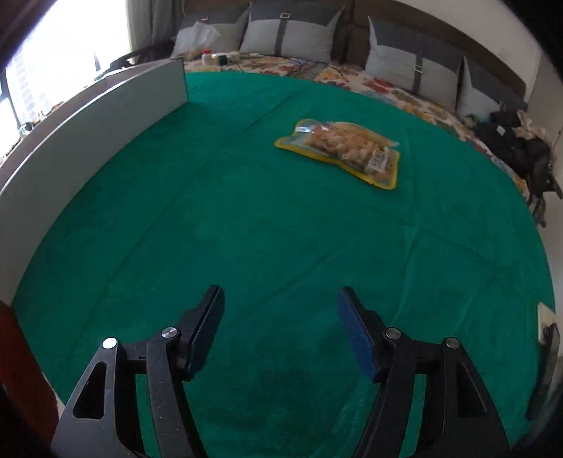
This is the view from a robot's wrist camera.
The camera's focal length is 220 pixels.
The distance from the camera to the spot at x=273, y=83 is 0.40 meters.
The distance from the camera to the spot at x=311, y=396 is 0.11 meters.
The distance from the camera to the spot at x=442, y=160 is 0.27 meters.
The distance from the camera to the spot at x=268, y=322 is 0.13 meters.
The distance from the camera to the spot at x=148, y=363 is 0.05 meters.
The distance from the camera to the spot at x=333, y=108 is 0.33 meters.
